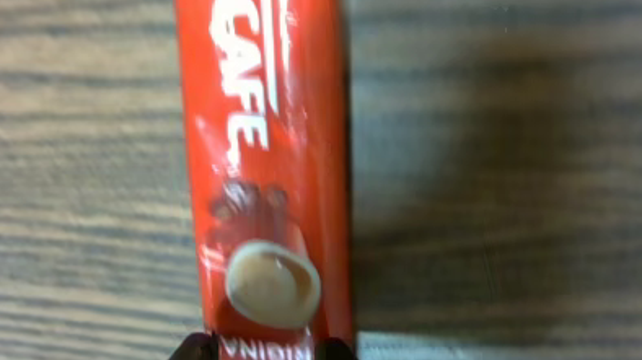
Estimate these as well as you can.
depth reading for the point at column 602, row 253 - 9.5 cm
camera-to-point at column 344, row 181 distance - 9.4 cm
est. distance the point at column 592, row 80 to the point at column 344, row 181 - 4.2 cm
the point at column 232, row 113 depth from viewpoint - 8.5 cm
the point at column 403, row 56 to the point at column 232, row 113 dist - 3.1 cm
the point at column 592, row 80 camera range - 8.8 cm
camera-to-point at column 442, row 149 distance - 9.5 cm
